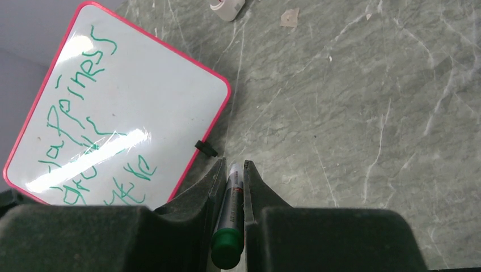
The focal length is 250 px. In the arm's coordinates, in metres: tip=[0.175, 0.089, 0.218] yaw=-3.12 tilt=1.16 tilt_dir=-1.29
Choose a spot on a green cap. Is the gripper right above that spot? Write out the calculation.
Green cap: at (227, 240)
Going straight down, the gripper lands at: (323, 179)
Error right in the picture ≈ 0.035 m (measured in the arm's xy plane; from this camera angle, the point appears left of the landing spot)
Error up in the picture ≈ -0.030 m
Picture right, in the arm's axes = (cos(yaw), sin(yaw)) = (cos(-3.12), sin(-3.12)) = (-1.000, -0.022)
Picture up, in the arm's axes = (-sin(yaw), cos(yaw)) = (0.022, -1.000)
Move = error right · picture right + error up · picture up = 0.035 · (-1.000, -0.022) + (-0.030) · (0.022, -1.000) = (-0.036, 0.029) m
Goal = tip + move = (0.175, 0.089) + (-0.036, 0.029) = (0.139, 0.118) m
Distance to move = √((-0.036)² + 0.029²) = 0.046 m
Lined up (within 0.02 m)? 0.046 ≥ 0.02, so no
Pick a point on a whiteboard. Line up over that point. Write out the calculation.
Whiteboard: at (131, 100)
Going straight down, the gripper lands at: (323, 179)
Error right in the picture ≈ -0.271 m
Error up in the picture ≈ 0.127 m
Picture right, in the arm's axes = (cos(yaw), sin(yaw)) = (cos(-3.12), sin(-3.12)) = (-1.000, -0.022)
Picture up, in the arm's axes = (-sin(yaw), cos(yaw)) = (0.022, -1.000)
Move = error right · picture right + error up · picture up = -0.271 · (-1.000, -0.022) + 0.127 · (0.022, -1.000) = (0.274, -0.121) m
Goal = tip + move = (0.175, 0.089) + (0.274, -0.121) = (0.449, -0.032) m
Distance to move = √(0.274² + (-0.121)²) = 0.300 m
Lined up before the move (within 0.02 m)? 0.300 ≥ 0.02, so no
